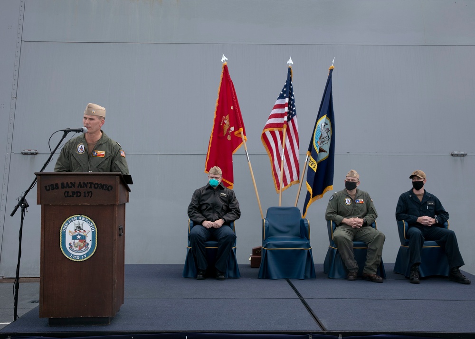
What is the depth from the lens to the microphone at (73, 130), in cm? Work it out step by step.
Edges: (59, 130), (87, 130)
Actual size across the line of sight ≈ 20.4 cm
Size in the image = 87 - 59 = 28 px
Focal length ≈ 390 px
Distance from the camera = focal length * actual size / size in the image = 390 * 20.4 / 28 = 284.1 cm
